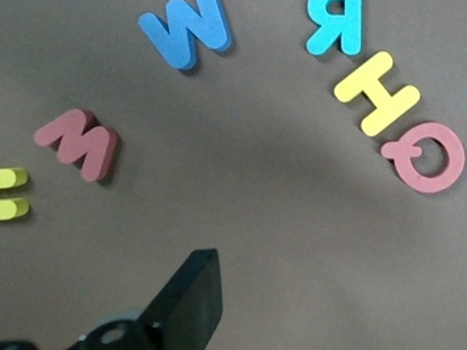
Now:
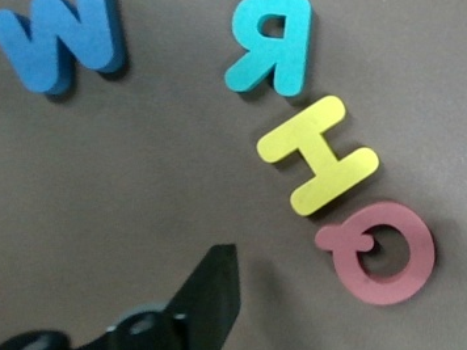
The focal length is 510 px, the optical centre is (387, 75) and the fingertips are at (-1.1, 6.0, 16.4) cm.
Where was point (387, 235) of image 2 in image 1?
[430, 144]
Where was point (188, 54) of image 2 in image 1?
[277, 32]
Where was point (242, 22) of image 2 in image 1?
[314, 6]
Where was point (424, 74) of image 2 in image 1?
[445, 31]
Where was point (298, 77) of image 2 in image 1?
[357, 41]
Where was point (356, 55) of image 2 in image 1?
[395, 22]
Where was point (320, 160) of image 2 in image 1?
[379, 97]
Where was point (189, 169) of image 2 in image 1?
[286, 113]
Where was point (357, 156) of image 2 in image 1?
[404, 92]
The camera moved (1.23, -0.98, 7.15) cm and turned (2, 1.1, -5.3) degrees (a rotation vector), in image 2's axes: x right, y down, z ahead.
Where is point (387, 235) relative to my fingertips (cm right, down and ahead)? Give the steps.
In image 1: (430, 144)
Lens distortion: small
Corrected for the turn = (430, 144) rotated by (-2, -1.1, 5.3) degrees = (413, 165)
Disparity in y = 165 - 235 = -70 px
Pixels from centre = 165 - 75 = 90 px
Depth = (focal length * move down - pixels from centre * move ahead) / disparity = (510 * (-0.98) - 90 * 7.15) / (-70) = (-499.8 - 643.5) / (-70) = -1143.3 / (-70) = 16.3 cm
Right of the camera = (x - centre x) * depth / focal length = (387 - 387) * 16.3 / 510 = 0.0 cm
Down from the camera = (y - centre y) * depth / focal length = (235 - 75) * 16.3 / 510 = 5.1 cm
Offset = (right, down, depth) - fingertips = (0.0, 5.1, 16.3) - (-1.1, 6.0, 16.4) = (1.1, -0.9, -0.1) cm
Is that point where the fingertips would close? yes
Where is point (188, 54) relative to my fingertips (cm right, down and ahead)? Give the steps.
In image 1: (277, 32)
Lens distortion: small
Corrected for the turn = (277, 32) rotated by (-2, -1.1, 5.3) degrees = (271, 39)
Disparity in x = 271 - 188 = 83 px
Pixels from centre = 271 - 387 = -116 px
Depth = (focal length * move right - pixels from centre * move ahead) / disparity = (510 * 1.23 - (-116) * 7.15) / 83 = (627.3 - (-829.4)) / 83 = 1456.7 / 83 = 17.6 cm
Right of the camera = (x - centre x) * depth / focal length = (188 - 387) * 17.6 / 510 = -6.9 cm
Down from the camera = (y - centre y) * depth / focal length = (54 - 75) * 17.6 / 510 = -0.7 cm
Offset = (right, down, depth) - fingertips = (-6.9, -0.7, 17.6) - (-1.1, 6.0, 16.4) = (-5.8, -6.7, 1.2) cm
Is that point where the fingertips would close? no
